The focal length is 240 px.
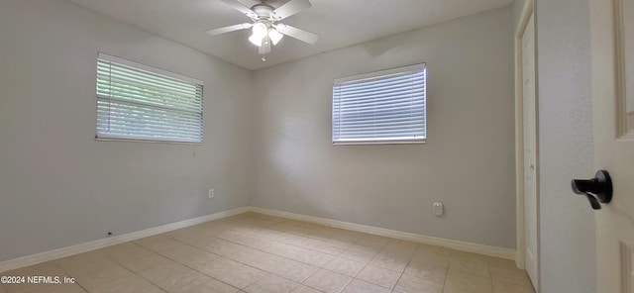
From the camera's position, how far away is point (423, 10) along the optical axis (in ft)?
7.87

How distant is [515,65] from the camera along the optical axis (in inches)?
83.7

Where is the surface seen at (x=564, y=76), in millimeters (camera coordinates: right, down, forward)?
(1106, -313, 1077)

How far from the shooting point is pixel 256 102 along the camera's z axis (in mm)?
4145

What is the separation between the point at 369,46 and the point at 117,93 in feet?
9.71

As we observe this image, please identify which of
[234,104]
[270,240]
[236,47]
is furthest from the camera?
[234,104]

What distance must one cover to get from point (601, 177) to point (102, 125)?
3510 millimetres

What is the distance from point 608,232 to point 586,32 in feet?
2.45

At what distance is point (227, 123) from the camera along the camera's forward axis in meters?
3.81

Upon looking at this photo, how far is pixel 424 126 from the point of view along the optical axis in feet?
8.82

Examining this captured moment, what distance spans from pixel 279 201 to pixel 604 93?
3623 millimetres

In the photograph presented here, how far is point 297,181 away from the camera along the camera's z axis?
3.62 meters

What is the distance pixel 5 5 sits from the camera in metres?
1.98

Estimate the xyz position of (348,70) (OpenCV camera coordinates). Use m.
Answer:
(0.42, -1.01, 3.22)

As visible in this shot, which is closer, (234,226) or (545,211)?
(545,211)

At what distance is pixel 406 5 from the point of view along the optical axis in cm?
232

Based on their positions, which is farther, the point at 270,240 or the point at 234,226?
the point at 234,226

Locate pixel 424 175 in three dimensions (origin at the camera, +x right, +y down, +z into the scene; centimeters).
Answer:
(120, 32, 268)

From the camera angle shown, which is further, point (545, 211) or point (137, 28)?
point (137, 28)

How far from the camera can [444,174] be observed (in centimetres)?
257

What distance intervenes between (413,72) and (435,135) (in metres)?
0.75

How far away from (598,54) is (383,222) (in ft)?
8.53

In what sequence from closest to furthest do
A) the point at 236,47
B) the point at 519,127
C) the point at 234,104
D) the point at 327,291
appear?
the point at 327,291
the point at 519,127
the point at 236,47
the point at 234,104
